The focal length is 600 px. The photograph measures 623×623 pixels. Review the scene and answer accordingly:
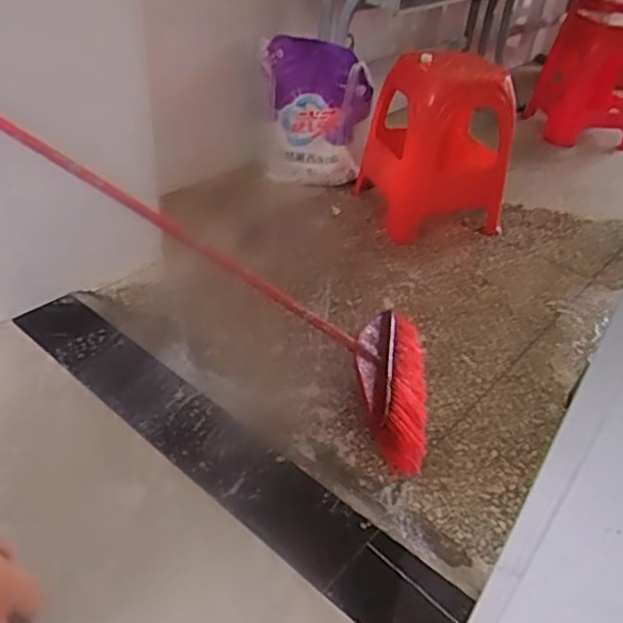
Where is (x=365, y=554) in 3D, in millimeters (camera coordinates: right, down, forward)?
(85, 386, 959)

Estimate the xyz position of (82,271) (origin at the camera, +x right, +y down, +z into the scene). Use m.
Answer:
(-0.550, -0.096, 1.451)

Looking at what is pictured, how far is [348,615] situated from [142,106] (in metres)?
1.708

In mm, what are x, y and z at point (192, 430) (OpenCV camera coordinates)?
(-222, 222, 1124)

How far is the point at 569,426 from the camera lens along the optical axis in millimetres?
493

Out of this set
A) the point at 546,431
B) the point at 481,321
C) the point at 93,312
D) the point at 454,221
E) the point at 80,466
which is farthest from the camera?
the point at 454,221

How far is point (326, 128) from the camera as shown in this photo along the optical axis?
1952 mm

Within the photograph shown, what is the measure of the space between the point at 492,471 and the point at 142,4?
184.1 cm

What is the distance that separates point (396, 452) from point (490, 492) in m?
0.182

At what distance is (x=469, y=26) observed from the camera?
250.6cm

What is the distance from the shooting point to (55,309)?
1374 mm

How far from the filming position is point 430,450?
115.3cm

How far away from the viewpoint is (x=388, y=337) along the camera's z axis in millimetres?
1301

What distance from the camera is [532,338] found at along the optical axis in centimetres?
141.9

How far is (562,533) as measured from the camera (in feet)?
1.826

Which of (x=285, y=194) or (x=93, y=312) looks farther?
(x=285, y=194)

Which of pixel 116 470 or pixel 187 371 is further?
pixel 187 371

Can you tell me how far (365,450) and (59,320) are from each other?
28.76 inches

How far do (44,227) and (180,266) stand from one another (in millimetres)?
323

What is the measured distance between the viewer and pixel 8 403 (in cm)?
112.5

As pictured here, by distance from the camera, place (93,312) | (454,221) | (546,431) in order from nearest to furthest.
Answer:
(546,431) < (93,312) < (454,221)

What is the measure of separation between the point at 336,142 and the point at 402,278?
0.562m

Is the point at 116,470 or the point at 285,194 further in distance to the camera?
the point at 285,194
